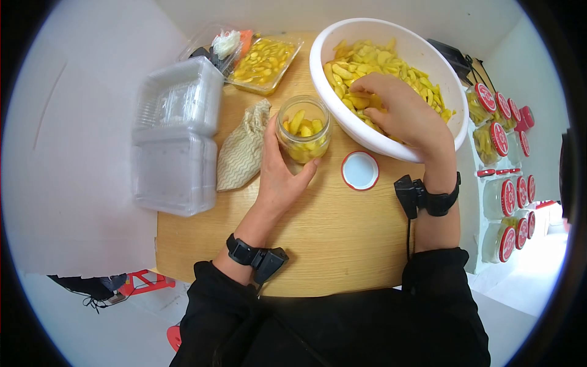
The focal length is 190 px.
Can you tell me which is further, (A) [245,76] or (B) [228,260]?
(A) [245,76]

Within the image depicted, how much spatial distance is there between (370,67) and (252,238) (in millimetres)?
370

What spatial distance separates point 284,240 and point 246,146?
7.13 inches

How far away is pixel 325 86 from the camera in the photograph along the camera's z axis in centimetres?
23.4

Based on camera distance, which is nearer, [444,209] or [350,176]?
[444,209]

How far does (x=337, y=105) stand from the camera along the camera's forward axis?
0.23 m

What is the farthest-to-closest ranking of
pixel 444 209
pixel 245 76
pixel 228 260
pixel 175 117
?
pixel 245 76, pixel 175 117, pixel 228 260, pixel 444 209

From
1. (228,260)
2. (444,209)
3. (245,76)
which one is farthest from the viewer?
(245,76)

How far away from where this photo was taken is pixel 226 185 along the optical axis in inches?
12.93

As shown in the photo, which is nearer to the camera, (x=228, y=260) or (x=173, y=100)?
(x=228, y=260)

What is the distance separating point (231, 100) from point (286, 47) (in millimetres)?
179

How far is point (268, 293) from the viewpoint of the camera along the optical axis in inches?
12.19

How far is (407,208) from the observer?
24.5cm

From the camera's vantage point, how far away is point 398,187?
238 millimetres

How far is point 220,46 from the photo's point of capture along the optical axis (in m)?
0.33

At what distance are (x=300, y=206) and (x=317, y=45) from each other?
0.28m

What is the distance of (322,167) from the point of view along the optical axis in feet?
1.12

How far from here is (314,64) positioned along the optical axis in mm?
245

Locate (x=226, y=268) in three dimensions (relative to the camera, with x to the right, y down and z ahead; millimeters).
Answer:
(-100, 148, 266)

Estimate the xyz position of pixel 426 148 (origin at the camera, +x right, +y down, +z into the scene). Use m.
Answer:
(0.159, -0.032, 0.171)

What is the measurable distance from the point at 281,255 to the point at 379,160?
0.824 ft

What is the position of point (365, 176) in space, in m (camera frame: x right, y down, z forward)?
(0.142, 0.001, 0.325)

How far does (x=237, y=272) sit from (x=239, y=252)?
39 mm
